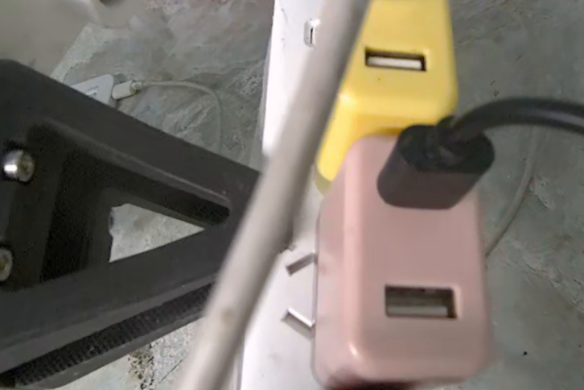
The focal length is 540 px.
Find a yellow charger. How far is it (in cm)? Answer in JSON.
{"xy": [403, 81], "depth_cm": 9.1}
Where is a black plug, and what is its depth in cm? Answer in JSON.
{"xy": [435, 165], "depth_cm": 8.1}
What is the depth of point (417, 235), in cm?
8.7
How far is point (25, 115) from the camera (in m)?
0.13
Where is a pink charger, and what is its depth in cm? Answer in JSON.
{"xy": [403, 323], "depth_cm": 8.3}
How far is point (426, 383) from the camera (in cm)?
8.5
